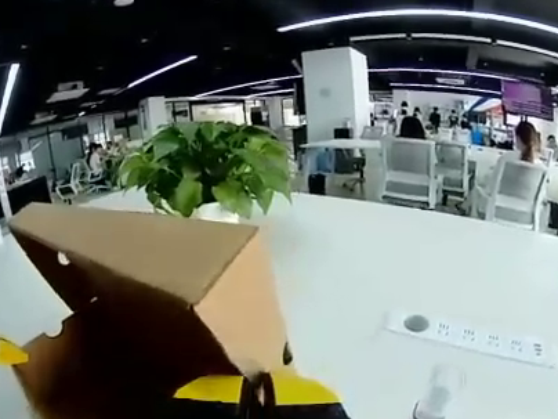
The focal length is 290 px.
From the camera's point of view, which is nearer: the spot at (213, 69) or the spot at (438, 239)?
spot at (438, 239)

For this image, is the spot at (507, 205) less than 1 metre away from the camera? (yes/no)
no

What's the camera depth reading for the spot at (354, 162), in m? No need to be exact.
4.6

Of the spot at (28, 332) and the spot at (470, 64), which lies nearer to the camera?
spot at (28, 332)

